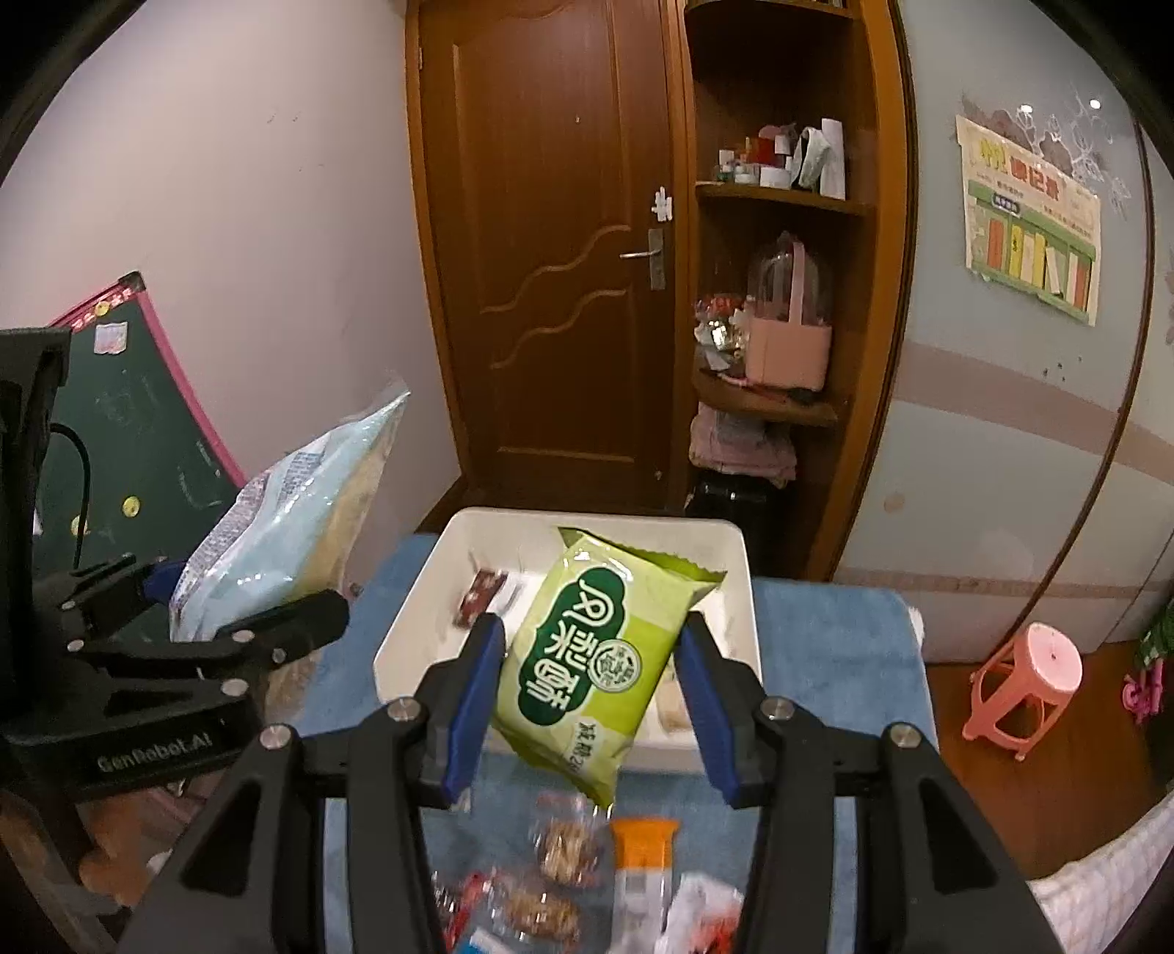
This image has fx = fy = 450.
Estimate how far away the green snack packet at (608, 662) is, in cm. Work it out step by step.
Physical size: about 3.9 cm
Edges: (523, 620), (657, 687)
Size in the image = sqrt((657 - 523)^2 + (687 - 620)^2) = 150 px
Depth = focal length * physical size / size in the image = 450 * 3.9 / 150 = 11.7 cm
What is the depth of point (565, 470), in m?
1.71
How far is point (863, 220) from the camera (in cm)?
53.1
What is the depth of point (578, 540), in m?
0.12
